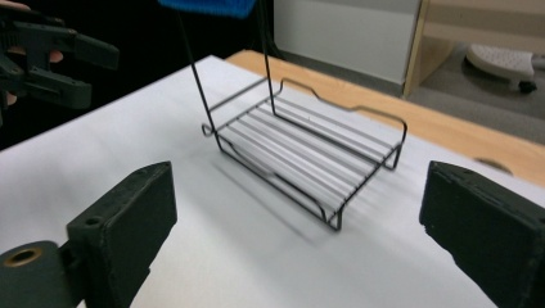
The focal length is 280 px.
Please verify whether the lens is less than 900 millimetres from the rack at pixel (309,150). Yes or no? yes
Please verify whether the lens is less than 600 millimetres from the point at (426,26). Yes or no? no
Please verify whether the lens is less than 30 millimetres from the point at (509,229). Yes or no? no
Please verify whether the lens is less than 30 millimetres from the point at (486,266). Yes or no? no
